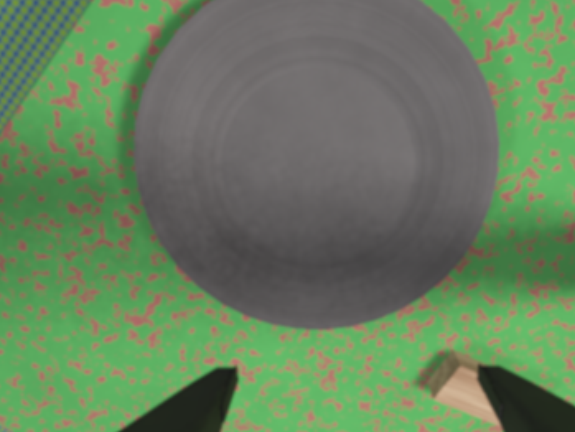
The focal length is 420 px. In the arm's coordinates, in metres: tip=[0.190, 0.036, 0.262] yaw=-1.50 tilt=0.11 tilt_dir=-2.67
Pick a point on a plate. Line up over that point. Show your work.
Plate: pixel (317, 149)
Spot straight below the gripper: (329, 174)
Error right in the picture ≈ -0.008 m
Error up in the picture ≈ 0.017 m
Picture right, in the arm's axes = (cos(yaw), sin(yaw)) = (cos(-1.50), sin(-1.50)) = (0.071, -0.997)
Picture up, in the arm's axes = (-sin(yaw), cos(yaw)) = (0.997, 0.071)
Move = error right × picture right + error up × picture up = -0.008 × (0.071, -0.997) + 0.017 × (0.997, 0.071) = (0.016, 0.009) m
New position = tip + move = (0.190, 0.036) + (0.016, 0.009) = (0.206, 0.045) m
Length of the move = √(0.016² + 0.009²) = 0.018 m
Lined up already (within 0.02 m)? 0.018 < 0.02, so yes
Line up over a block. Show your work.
Block: pixel (460, 386)
Spot straight below the gripper: (329, 174)
Error right in the picture ≈ 0.102 m
Error up in the picture ≈ -0.174 m
Picture right, in the arm's axes = (cos(yaw), sin(yaw)) = (cos(-1.50), sin(-1.50)) = (0.071, -0.997)
Picture up, in the arm's axes = (-sin(yaw), cos(yaw)) = (0.997, 0.071)
Move = error right × picture right + error up × picture up = 0.102 × (0.071, -0.997) + (-0.174) × (0.997, 0.071) = (-0.166, -0.114) m
New position = tip + move = (0.190, 0.036) + (-0.166, -0.114) = (0.024, -0.078) m
Length of the move = √((-0.166)² + (-0.114)²) = 0.201 m
Lined up already (within 0.02 m)? 0.201 ≥ 0.02, so no
